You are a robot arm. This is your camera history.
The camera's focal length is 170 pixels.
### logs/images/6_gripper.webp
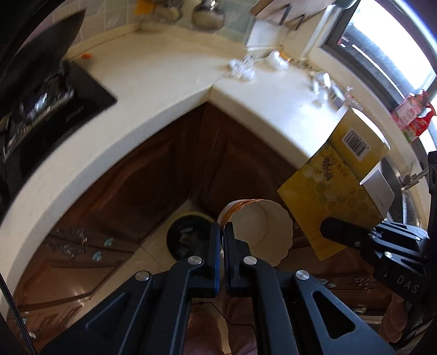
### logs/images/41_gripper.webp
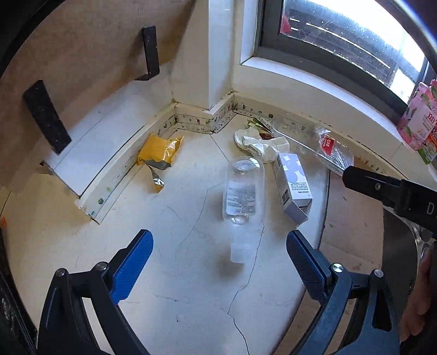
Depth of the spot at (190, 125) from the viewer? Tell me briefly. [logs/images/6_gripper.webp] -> It's about 35.8 cm away.
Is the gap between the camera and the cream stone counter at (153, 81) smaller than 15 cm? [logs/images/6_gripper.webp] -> No.
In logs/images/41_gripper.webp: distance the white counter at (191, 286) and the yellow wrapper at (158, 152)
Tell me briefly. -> It's about 19.7 cm.
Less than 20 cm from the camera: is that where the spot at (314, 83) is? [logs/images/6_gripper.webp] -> No.
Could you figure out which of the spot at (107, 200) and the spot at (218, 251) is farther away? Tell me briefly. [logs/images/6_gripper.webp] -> The spot at (107, 200) lies farther out.
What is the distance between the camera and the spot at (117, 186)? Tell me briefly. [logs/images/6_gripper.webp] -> Roughly 28.2 cm.
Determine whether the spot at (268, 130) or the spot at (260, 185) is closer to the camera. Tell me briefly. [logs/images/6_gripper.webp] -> The spot at (268, 130), it seems.
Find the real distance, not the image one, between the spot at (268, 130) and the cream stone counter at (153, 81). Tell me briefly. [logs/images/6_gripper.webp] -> approx 22.3 cm
